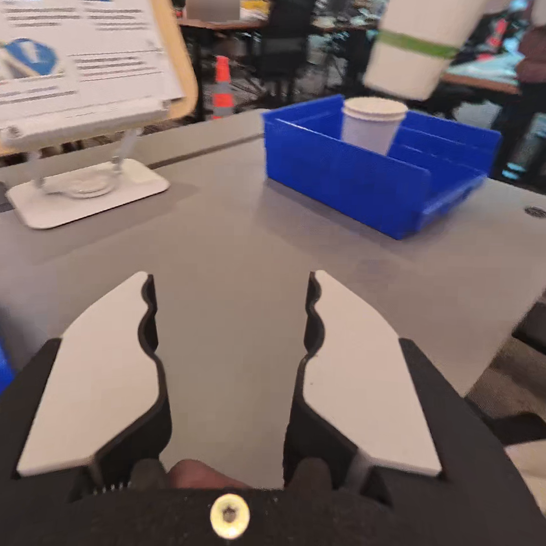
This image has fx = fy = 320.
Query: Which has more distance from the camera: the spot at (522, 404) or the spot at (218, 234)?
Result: The spot at (522, 404)
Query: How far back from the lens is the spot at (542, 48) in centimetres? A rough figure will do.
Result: 30 cm
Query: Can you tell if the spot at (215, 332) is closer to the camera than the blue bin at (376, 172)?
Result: Yes
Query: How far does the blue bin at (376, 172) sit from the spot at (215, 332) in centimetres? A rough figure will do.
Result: 29 cm
